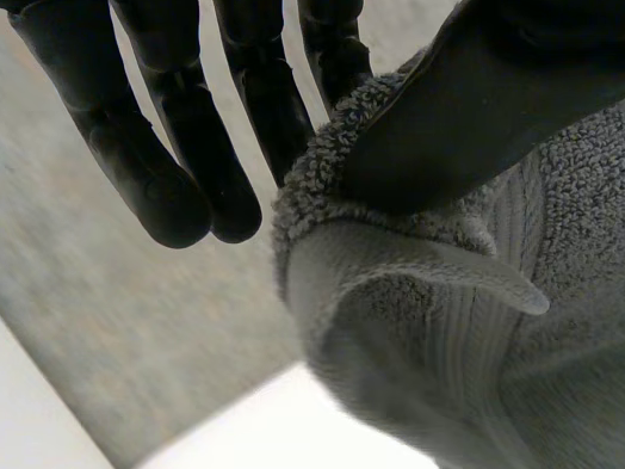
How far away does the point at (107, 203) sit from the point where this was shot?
around 673 mm
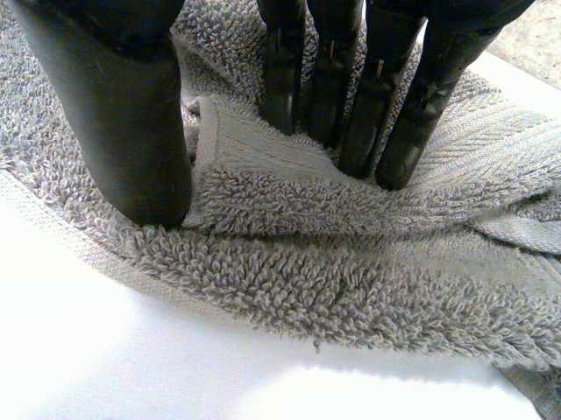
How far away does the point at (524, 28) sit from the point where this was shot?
around 507 mm
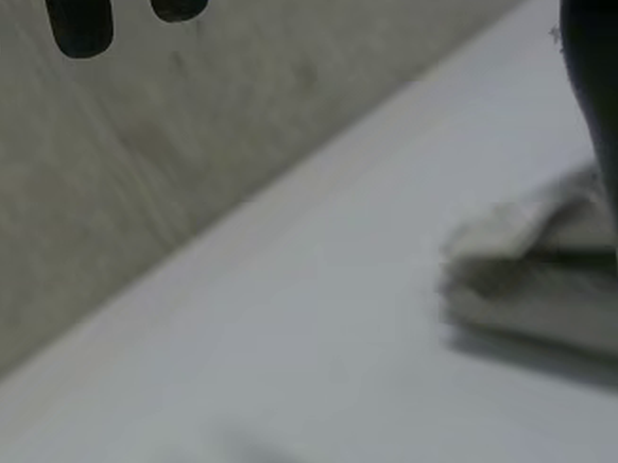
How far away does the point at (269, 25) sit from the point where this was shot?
around 743 mm
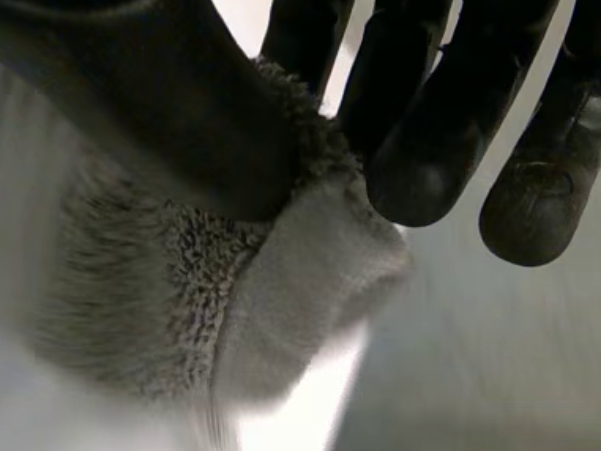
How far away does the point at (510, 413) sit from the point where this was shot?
around 801 mm
